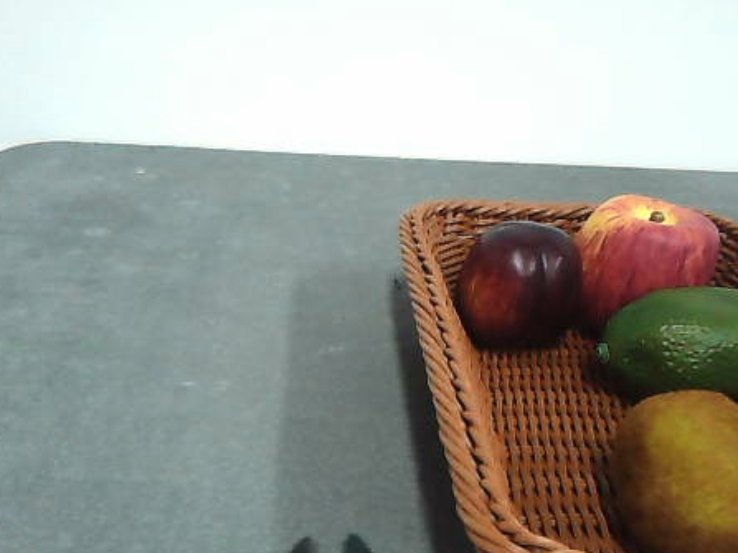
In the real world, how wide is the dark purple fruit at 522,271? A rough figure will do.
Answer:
approx. 6 centimeters
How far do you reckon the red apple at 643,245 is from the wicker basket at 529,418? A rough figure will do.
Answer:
approx. 11 centimeters
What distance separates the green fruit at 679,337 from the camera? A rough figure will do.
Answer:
approx. 33 centimeters
